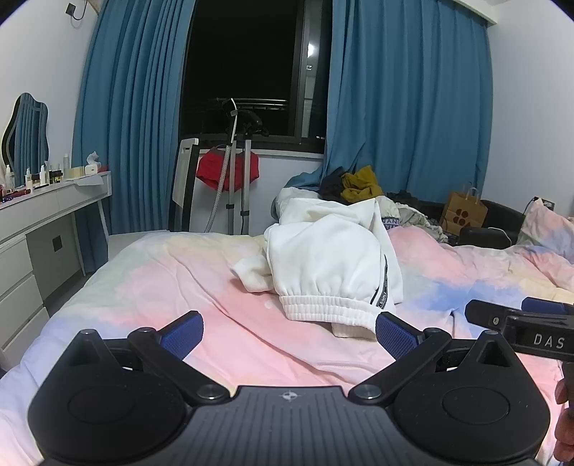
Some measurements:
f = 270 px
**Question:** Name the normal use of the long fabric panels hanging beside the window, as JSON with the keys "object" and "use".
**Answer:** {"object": "curtains", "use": "covering a window to block light and give privacy"}

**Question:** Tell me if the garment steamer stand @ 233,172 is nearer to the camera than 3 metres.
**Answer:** Yep.

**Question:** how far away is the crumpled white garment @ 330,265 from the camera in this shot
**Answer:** 0.49 metres.

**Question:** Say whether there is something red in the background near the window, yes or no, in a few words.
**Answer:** Yes, a red cloth item.

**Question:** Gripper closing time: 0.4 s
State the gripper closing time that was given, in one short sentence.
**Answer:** The gripper closing time is 0.4 s.

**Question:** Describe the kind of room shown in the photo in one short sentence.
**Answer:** It is a bedroom with a bed in front of a curtained window.

